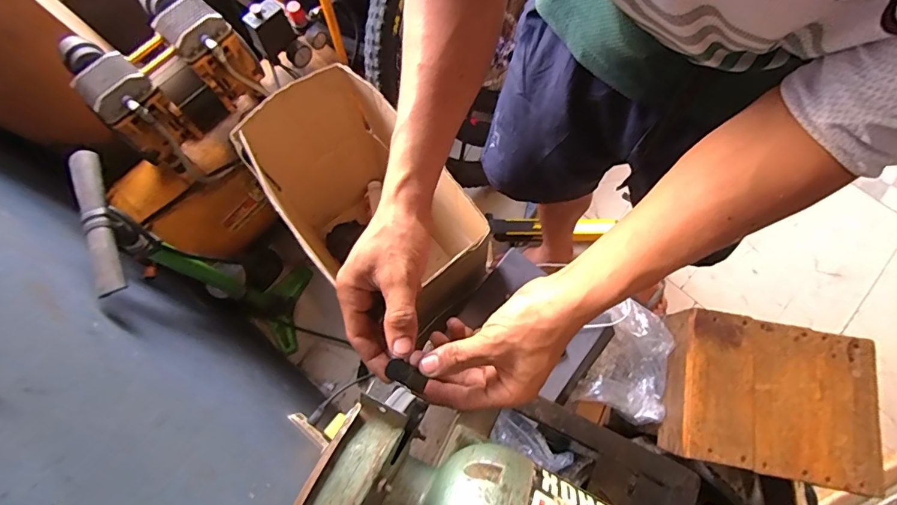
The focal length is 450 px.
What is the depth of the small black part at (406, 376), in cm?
36.5
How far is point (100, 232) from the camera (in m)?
0.598
